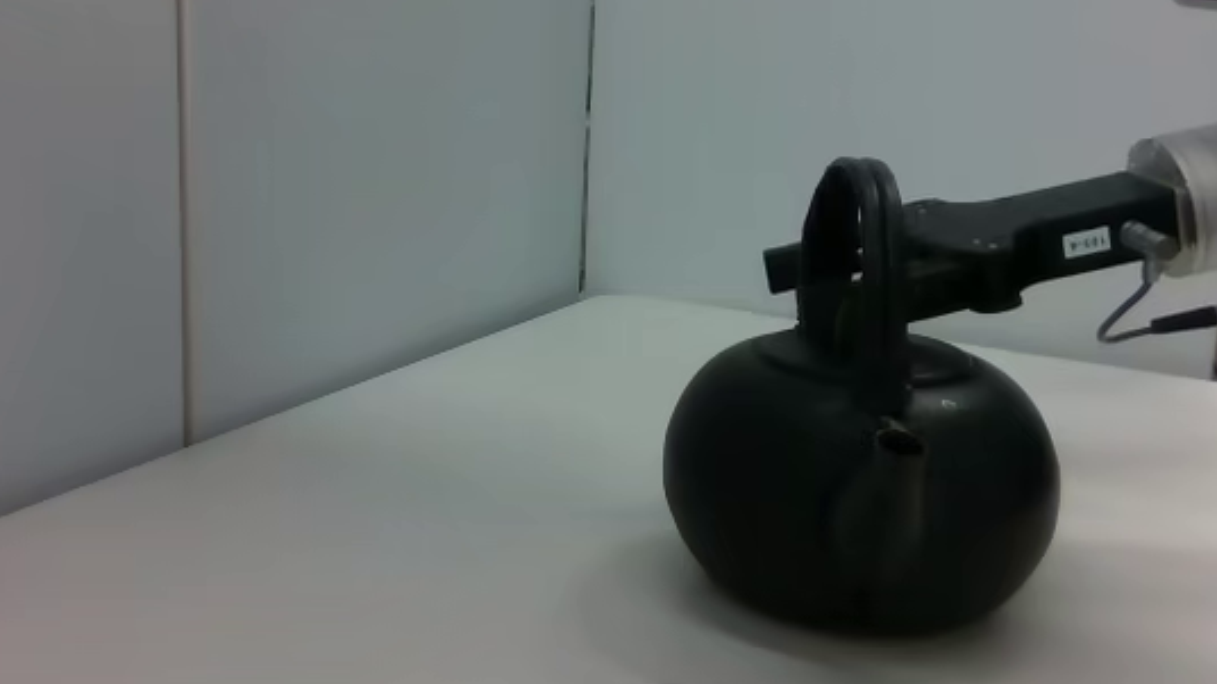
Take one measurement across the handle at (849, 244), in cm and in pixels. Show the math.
True size ≈ 8.2 cm
Opposite edges: (847, 159), (854, 398)
Apparent size = sqrt((854 - 847)^2 + (398 - 159)^2) = 239 px
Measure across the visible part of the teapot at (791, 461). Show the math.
True size ≈ 11.6 cm
Opposite edges: (680, 530), (968, 352)
Apparent size = sqrt((968 - 680)^2 + (530 - 352)^2) = 339 px
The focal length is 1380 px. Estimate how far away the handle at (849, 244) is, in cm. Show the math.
Distance from the camera = focal length * true size / apparent size = 1380 * 8.2 / 239 = 47.3 cm
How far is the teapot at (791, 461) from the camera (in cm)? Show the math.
Distance from the camera = focal length * true size / apparent size = 1380 * 11.6 / 339 = 47.2 cm
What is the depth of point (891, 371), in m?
0.44
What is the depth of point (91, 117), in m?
0.58
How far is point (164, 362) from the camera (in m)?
0.63
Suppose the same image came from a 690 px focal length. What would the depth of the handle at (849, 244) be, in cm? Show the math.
Distance from the camera = focal length * true size / apparent size = 690 * 8.2 / 239 = 23.7 cm
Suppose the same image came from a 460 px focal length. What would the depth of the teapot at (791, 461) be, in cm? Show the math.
Distance from the camera = focal length * true size / apparent size = 460 * 11.6 / 339 = 15.7 cm
